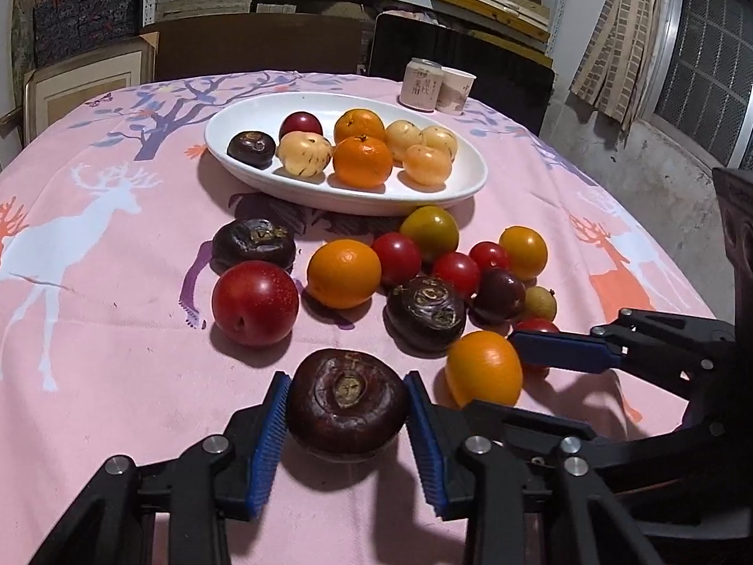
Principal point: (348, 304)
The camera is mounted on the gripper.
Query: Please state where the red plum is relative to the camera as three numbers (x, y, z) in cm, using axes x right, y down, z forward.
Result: (-3.7, 0.2, 13.4)
